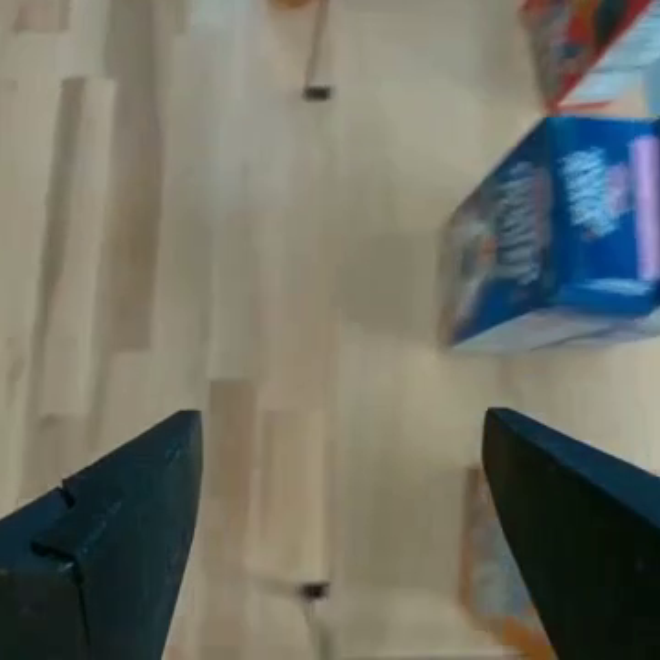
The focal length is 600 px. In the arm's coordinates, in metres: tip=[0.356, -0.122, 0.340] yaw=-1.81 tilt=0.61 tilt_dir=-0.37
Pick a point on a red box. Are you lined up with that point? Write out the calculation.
Red box: pixel (598, 37)
Going straight down, the gripper lands at: (263, 468)
Error right in the image ≈ 0.160 m
Error up in the image ≈ 0.212 m
Image right, in the arm's axes = (cos(yaw), sin(yaw)) = (cos(-1.81), sin(-1.81)) = (-0.237, -0.972)
Image up, in the arm's axes = (-sin(yaw), cos(yaw)) = (0.972, -0.237)
Move = error right · image right + error up · image up = 0.160 · (-0.237, -0.972) + 0.212 · (0.972, -0.237) = (0.168, -0.206) m
Goal = tip + move = (0.356, -0.122) + (0.168, -0.206) = (0.524, -0.328) m
Length of the move = √(0.168² + (-0.206)²) = 0.266 m
Lined up (within 0.02 m)? 0.266 ≥ 0.02, so no
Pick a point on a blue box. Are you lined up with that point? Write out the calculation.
Blue box: pixel (552, 241)
Going straight down, the gripper lands at: (263, 468)
Error right in the image ≈ 0.091 m
Error up in the image ≈ 0.075 m
Image right, in the arm's axes = (cos(yaw), sin(yaw)) = (cos(-1.81), sin(-1.81)) = (-0.237, -0.972)
Image up, in the arm's axes = (-sin(yaw), cos(yaw)) = (0.972, -0.237)
Move = error right · image right + error up · image up = 0.091 · (-0.237, -0.972) + 0.075 · (0.972, -0.237) = (0.051, -0.106) m
Goal = tip + move = (0.356, -0.122) + (0.051, -0.106) = (0.407, -0.228) m
Length of the move = √(0.051² + (-0.106)²) = 0.118 m
Lined up (within 0.02 m)? 0.118 ≥ 0.02, so no
